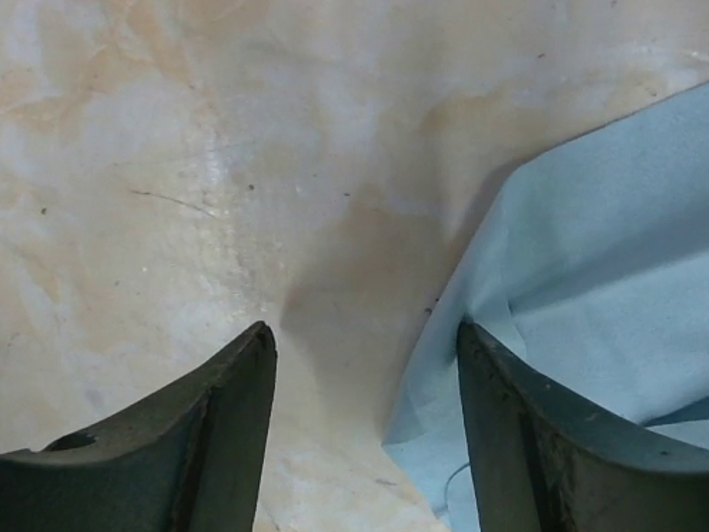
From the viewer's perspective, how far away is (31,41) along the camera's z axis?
145 millimetres

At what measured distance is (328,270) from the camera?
0.151m

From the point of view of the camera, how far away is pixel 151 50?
0.141 metres

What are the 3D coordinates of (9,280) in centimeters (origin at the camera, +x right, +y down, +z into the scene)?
(-10.5, 0.4, 16.8)

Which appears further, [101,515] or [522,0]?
[522,0]

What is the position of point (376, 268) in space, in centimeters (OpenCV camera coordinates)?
(0.6, 0.1, 14.9)

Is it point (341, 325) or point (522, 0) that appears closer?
point (522, 0)

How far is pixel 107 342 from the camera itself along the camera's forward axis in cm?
17.0

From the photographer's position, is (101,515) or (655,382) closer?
(101,515)

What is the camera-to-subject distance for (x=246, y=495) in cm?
11.5

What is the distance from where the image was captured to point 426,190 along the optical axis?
0.461 ft

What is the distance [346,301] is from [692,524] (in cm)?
11.2

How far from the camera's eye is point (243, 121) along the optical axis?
0.467 feet

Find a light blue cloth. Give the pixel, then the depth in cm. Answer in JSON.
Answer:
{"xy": [640, 253], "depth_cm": 13.7}

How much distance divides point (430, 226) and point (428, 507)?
8.9cm

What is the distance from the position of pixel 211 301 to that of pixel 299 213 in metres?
0.038

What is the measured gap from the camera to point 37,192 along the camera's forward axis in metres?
0.158

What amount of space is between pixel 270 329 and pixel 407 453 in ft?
0.189
